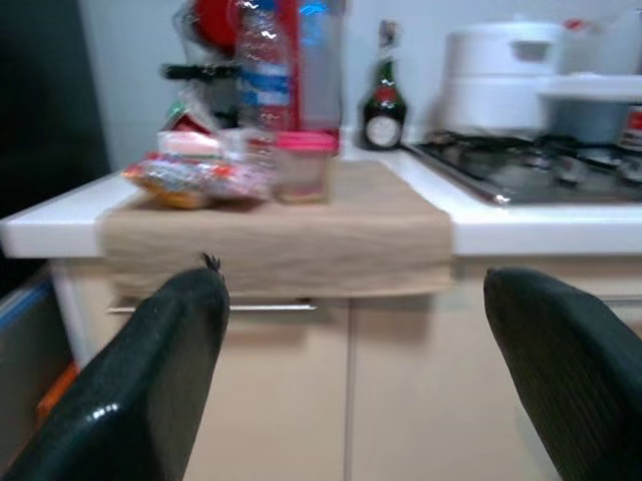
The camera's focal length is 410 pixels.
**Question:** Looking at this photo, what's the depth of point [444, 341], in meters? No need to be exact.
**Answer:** 0.43

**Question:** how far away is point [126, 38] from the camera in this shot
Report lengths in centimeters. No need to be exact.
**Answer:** 78

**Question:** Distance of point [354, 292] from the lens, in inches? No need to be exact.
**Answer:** 15

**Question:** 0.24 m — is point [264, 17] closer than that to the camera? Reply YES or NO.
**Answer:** NO.

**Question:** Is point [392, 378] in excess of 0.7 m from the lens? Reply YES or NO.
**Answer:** NO.

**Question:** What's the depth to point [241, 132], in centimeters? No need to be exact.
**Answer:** 47

